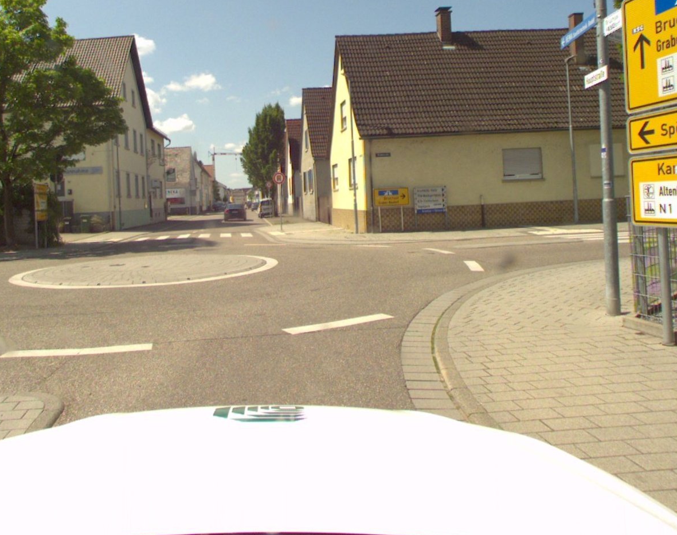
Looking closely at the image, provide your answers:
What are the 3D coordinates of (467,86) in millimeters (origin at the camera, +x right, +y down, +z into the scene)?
(5346, -7621, 23990)

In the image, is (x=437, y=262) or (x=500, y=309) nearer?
(x=500, y=309)

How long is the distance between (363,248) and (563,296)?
859 cm

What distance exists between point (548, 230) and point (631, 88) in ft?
52.7

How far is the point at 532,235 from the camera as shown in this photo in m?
19.8

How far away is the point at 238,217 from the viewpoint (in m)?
44.3

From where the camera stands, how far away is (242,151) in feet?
197

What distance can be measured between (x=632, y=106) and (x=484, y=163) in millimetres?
17747

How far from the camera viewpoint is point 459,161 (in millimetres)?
22915

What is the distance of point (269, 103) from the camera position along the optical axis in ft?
160

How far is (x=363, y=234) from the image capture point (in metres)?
21.8

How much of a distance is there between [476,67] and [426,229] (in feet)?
25.8

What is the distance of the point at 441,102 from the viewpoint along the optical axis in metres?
23.5

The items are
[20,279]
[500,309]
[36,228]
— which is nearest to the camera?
[500,309]

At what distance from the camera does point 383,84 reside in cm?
2382

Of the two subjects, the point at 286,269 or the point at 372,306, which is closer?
the point at 372,306

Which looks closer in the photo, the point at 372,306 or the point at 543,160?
the point at 372,306

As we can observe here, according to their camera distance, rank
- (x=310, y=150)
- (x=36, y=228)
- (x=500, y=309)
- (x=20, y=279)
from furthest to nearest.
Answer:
1. (x=310, y=150)
2. (x=36, y=228)
3. (x=20, y=279)
4. (x=500, y=309)

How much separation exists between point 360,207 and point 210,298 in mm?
15535

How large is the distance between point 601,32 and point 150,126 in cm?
4173

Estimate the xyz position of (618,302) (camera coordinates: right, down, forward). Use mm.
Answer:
(3087, 341, 6976)

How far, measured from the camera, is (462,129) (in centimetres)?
2252

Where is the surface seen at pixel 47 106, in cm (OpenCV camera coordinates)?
(-1123, -604, 1949)
